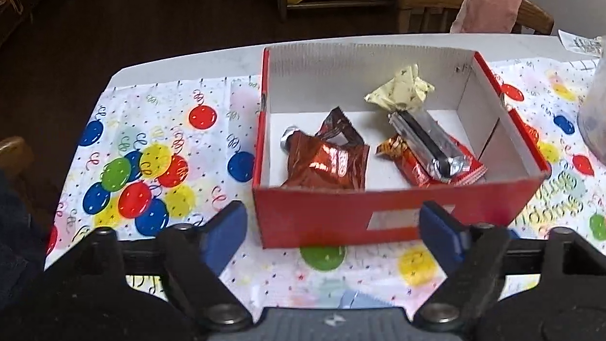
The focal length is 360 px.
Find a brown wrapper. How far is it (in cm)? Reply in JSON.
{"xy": [317, 163], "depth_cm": 37.2}
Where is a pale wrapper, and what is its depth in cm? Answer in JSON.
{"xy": [406, 91], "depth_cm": 43.4}
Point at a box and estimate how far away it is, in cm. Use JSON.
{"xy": [306, 78], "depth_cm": 46.0}
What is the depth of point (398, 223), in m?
0.329
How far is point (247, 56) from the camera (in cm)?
59.1
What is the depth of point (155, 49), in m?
1.853
